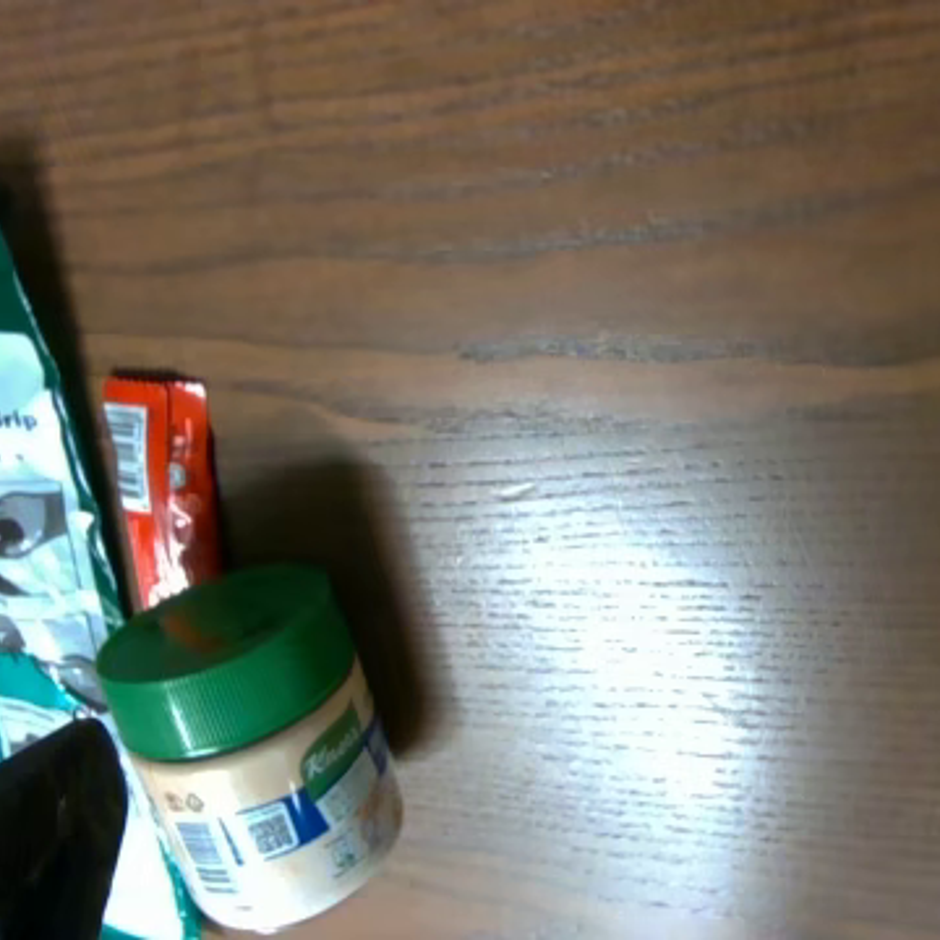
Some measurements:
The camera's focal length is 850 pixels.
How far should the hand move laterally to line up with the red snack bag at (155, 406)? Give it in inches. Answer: left by 4.4 inches
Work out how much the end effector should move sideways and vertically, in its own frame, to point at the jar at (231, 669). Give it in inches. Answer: left by 2.9 inches, down by 2.5 inches
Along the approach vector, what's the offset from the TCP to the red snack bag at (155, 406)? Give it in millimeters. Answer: 164 millimeters
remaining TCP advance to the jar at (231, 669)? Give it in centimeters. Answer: 9.9 centimeters
